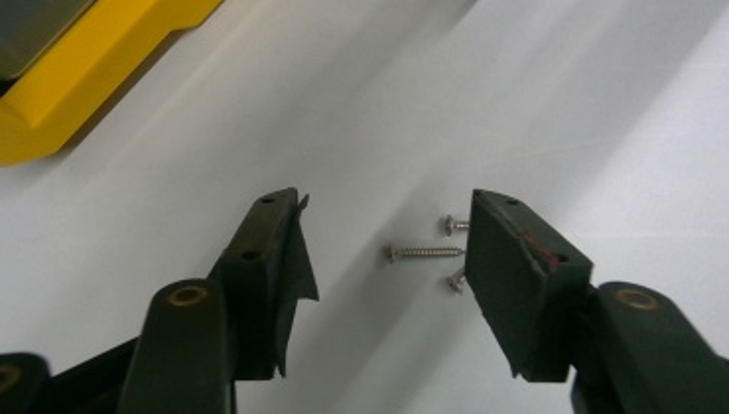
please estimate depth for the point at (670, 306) 6.7 centimetres
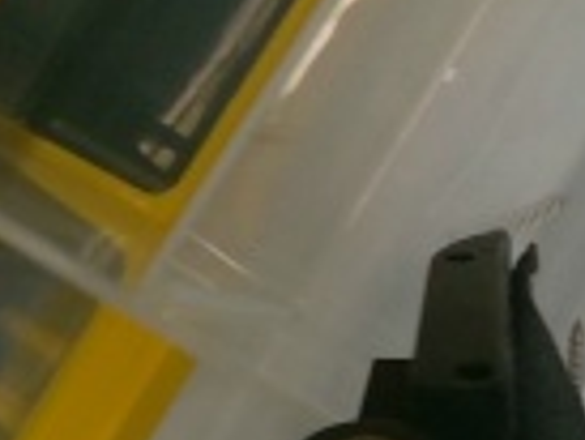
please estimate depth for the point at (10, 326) 19.5 centimetres
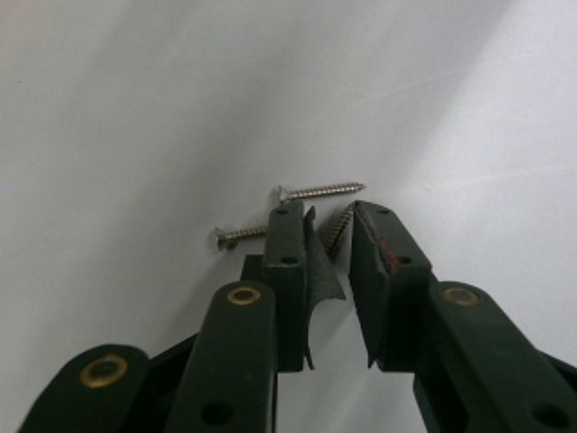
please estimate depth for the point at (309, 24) 11.4 centimetres
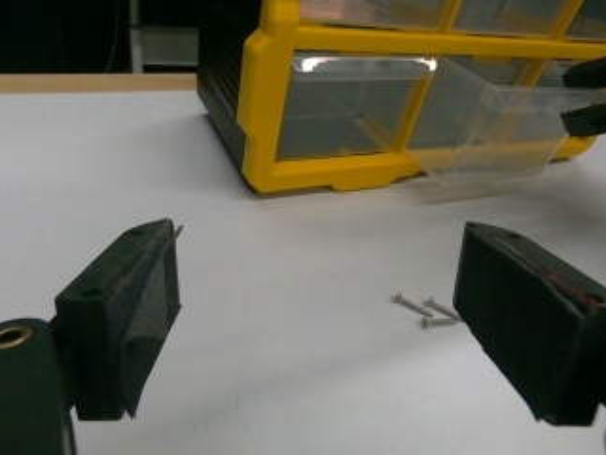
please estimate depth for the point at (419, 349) 23.2 centimetres
